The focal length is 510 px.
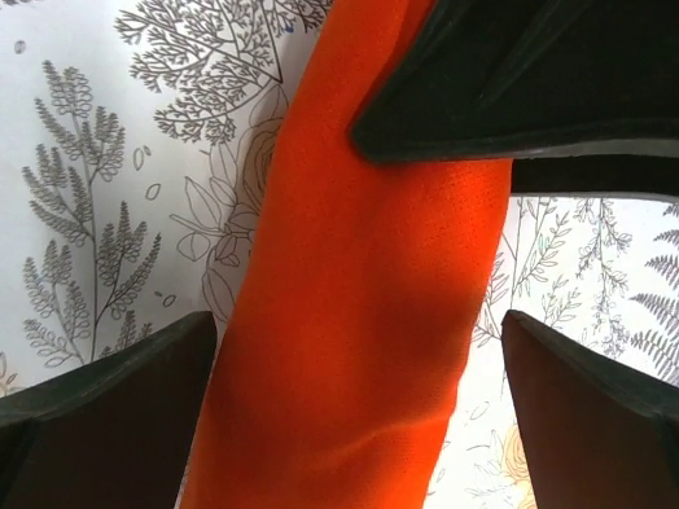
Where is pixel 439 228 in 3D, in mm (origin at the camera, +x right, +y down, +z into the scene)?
(26, -7, 132)

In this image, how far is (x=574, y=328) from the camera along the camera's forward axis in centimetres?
22.9

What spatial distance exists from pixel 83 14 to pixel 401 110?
0.297 ft

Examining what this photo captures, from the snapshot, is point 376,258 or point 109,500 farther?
point 376,258

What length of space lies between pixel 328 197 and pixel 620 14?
76 millimetres

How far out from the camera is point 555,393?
105 mm

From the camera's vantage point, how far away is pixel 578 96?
100 millimetres

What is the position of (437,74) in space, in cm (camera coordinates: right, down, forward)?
(2.3, -4.3, 12.1)

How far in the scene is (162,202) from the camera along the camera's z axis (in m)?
0.16

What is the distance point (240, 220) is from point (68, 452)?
0.10m

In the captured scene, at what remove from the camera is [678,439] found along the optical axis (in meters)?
0.06

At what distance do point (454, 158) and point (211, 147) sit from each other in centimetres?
7.7

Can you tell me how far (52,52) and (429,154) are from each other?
10.5cm

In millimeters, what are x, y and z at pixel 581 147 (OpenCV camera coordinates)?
(49, -22, 100)

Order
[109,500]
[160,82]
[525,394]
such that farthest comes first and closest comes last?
[160,82] > [525,394] > [109,500]

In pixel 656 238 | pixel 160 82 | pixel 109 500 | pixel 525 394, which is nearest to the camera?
pixel 109 500

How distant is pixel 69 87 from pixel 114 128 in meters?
0.01

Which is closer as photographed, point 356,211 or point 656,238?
point 356,211

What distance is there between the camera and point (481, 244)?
0.455ft

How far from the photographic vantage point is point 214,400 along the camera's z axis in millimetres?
145

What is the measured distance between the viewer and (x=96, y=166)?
0.15 m

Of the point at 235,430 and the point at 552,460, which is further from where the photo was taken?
the point at 235,430

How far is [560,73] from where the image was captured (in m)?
0.10
